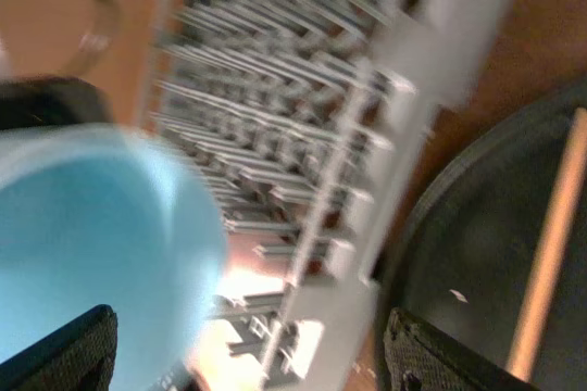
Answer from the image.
Operator: For a student exercise: find the displacement, in the gripper frame, from the fingertips to the brown-gold stick. Answer in a sentence.
Robot: The arm brings its fingertips to the brown-gold stick by translating the gripper 19.4 cm right, 1.3 cm up and 13.0 cm forward.
